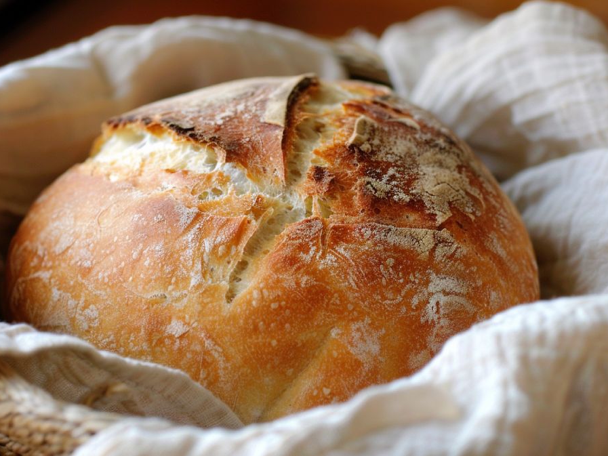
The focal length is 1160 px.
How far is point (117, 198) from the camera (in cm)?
46.1
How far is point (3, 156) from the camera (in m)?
0.546
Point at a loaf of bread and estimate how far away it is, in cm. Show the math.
Location: (272, 242)
Edges: (12, 246), (524, 234)
Apparent size = sqrt((524 - 12)**2 + (246 - 234)**2) = 512 px
Real size ~ 19.5 cm
Depth = focal length * real size / apparent size = 1160 * 19.5 / 512 = 44.2 cm
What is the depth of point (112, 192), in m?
0.467
